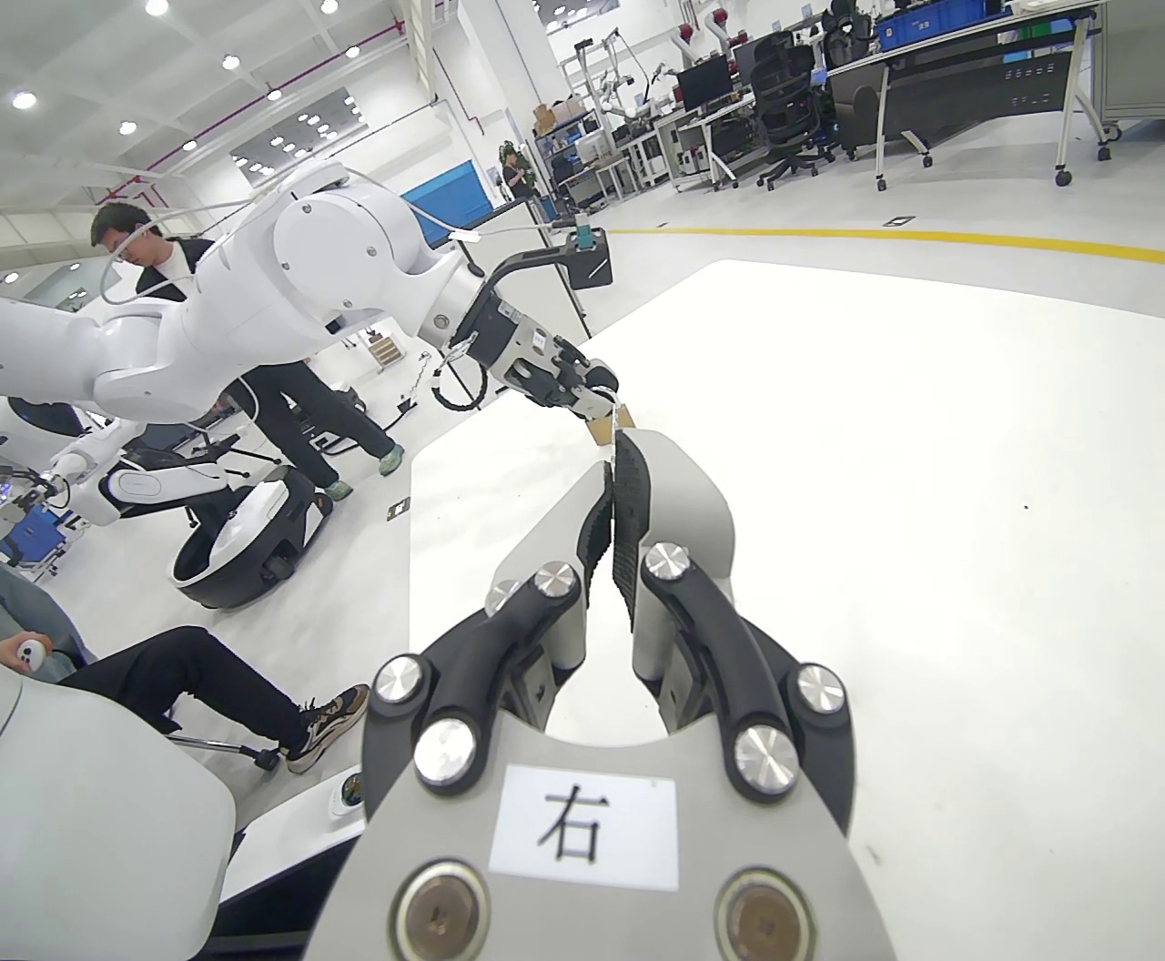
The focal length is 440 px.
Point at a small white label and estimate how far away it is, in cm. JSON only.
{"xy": [564, 825], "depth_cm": 5.2}
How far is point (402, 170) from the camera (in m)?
5.278
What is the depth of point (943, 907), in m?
0.134
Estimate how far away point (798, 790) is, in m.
0.055
